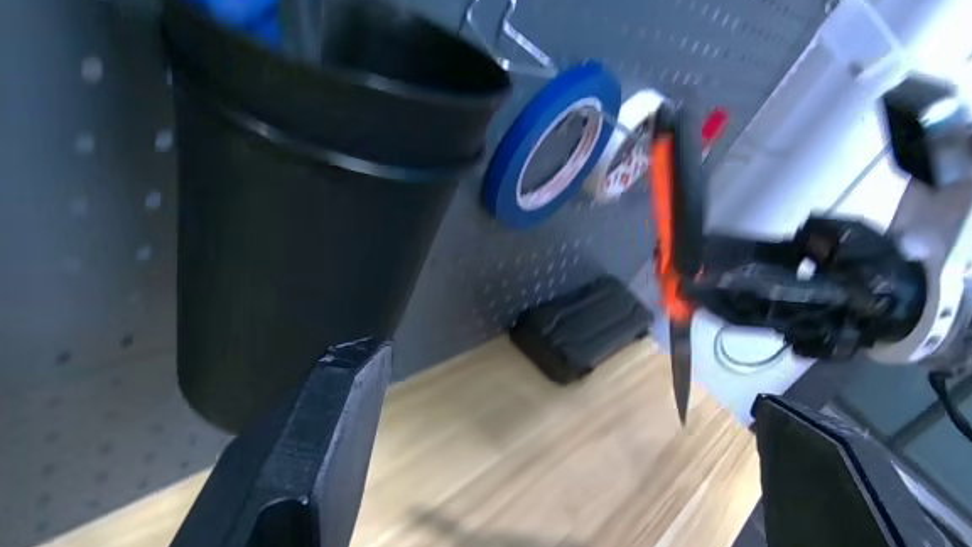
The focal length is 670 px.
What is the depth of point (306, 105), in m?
0.141
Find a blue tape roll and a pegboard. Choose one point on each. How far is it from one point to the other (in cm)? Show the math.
Blue tape roll: pixel (586, 88), depth ~ 39.8 cm
Pegboard: pixel (98, 431), depth ~ 30.8 cm
Gap in the image plane ~ 30.6 cm
Depth gap = 39.8 - 30.8 = 9.0 cm
Total distance = sqrt(gap in the image plane**2 + depth gap**2) = sqrt(30.6**2 + 9.0**2) = 31.9 cm
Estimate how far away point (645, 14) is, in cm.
43.5
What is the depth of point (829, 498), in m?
0.097
